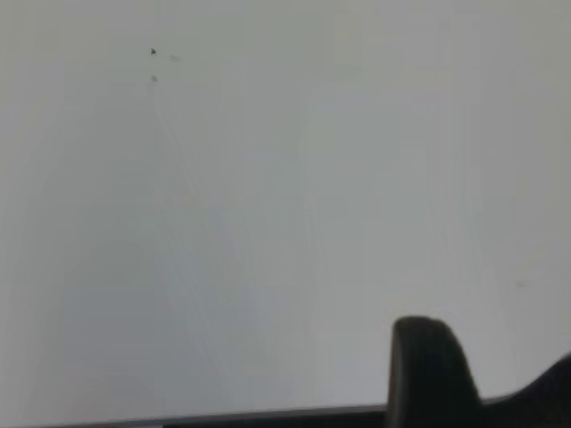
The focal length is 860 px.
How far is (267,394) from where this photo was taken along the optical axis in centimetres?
46.7

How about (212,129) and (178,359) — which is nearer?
(178,359)

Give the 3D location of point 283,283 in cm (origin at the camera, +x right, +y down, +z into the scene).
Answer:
(-0.1, 4.0, 49.4)

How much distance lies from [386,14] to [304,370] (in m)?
0.249

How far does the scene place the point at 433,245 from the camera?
1.665ft

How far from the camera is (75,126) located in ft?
1.751

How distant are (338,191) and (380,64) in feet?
0.319

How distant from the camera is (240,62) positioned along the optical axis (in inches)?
21.93

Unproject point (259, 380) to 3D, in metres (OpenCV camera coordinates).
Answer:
(-0.014, 0.090, 0.470)

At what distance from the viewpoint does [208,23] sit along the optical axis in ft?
1.870

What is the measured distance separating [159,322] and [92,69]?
177 mm

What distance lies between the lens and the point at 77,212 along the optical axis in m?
0.509

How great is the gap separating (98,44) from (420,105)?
0.212 m

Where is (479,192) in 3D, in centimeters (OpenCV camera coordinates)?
(11.6, -1.3, 52.3)

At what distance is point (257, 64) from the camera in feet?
1.829

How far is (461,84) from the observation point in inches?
21.87

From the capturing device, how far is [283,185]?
20.50 inches

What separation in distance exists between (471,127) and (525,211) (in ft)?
0.205

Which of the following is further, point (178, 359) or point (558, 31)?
point (558, 31)

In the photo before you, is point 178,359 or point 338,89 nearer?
point 178,359

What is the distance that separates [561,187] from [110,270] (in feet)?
0.890
